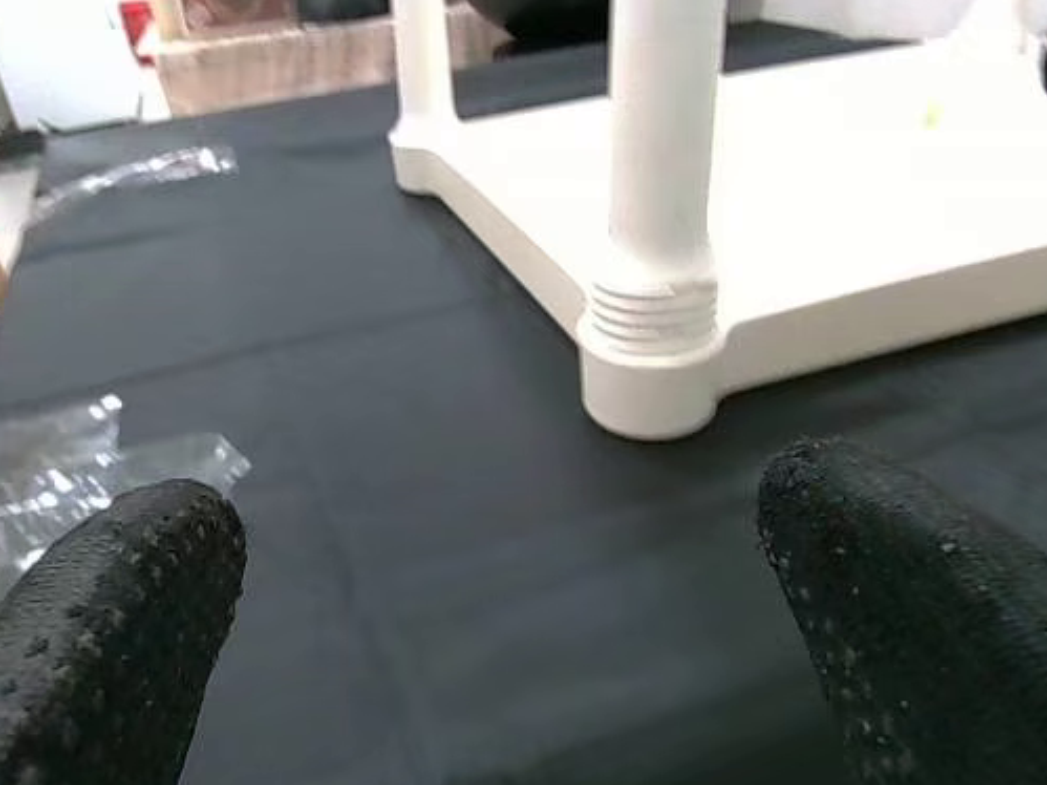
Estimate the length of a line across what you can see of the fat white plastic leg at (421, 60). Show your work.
Physical size ~ 3.5 cm
Endpoints: (396, 61), (449, 60)
Size in the image = sqrt((449 - 396)**2 + (61 - 60)**2) = 53 px
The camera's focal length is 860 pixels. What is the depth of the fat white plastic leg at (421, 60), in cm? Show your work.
Distance from the camera = focal length * physical size / size in the image = 860 * 3.5 / 53 = 56.8 cm
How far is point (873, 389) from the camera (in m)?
0.34
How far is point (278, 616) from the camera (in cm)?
26.3
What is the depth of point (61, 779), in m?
0.06
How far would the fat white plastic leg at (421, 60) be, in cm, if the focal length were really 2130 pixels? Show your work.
Distance from the camera = focal length * physical size / size in the image = 2130 * 3.5 / 53 = 140.7 cm
